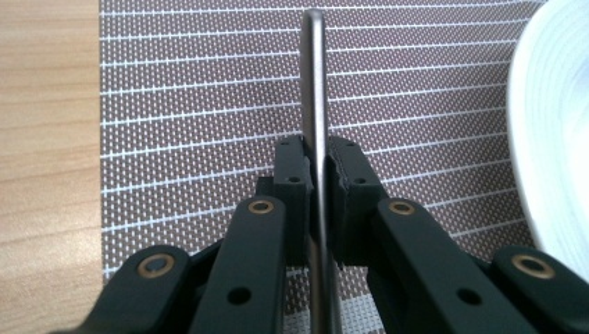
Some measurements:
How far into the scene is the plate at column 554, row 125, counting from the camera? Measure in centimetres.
I'd say 10.7 centimetres.
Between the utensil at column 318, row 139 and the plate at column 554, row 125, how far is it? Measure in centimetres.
~8.8 centimetres
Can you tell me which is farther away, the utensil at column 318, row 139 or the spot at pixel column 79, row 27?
The spot at pixel column 79, row 27 lies farther out.
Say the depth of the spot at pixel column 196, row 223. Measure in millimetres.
Somewhere near 102 millimetres.
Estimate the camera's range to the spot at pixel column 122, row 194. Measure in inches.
Somewhere near 4.0 inches.
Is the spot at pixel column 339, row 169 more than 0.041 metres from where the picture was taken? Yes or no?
Yes
